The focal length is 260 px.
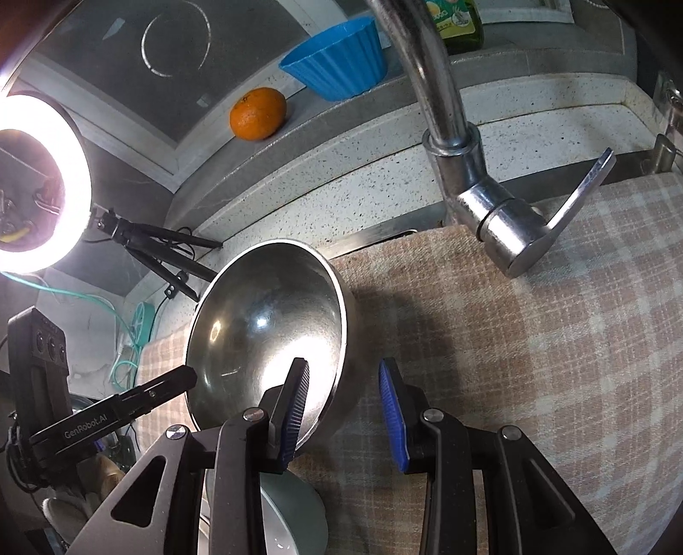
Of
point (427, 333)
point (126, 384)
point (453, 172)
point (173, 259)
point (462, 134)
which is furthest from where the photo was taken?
point (126, 384)

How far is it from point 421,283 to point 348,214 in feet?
0.452

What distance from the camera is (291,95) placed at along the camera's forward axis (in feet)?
0.952

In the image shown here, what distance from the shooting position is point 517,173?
0.193 meters

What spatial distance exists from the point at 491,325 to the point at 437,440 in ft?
0.355

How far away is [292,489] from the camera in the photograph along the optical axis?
0.134 metres

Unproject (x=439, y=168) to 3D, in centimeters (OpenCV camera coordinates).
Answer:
(5.9, -7.8, 14.0)

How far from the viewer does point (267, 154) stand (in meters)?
0.275

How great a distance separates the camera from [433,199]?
0.233m

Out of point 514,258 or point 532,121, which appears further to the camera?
point 532,121

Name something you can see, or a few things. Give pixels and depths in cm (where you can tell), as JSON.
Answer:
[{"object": "lit ring lamp", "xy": [39, 184]}, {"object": "chrome tap", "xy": [483, 188], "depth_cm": 13.4}]

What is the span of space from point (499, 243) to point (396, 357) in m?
0.099

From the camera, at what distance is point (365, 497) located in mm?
148

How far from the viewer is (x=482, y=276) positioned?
160mm

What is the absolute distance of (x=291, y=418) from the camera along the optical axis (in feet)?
0.277

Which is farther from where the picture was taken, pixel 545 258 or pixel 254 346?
pixel 254 346

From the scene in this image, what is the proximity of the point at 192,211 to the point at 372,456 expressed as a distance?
392mm

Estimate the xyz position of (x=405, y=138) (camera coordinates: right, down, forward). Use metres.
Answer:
(0.071, -0.179, 0.255)
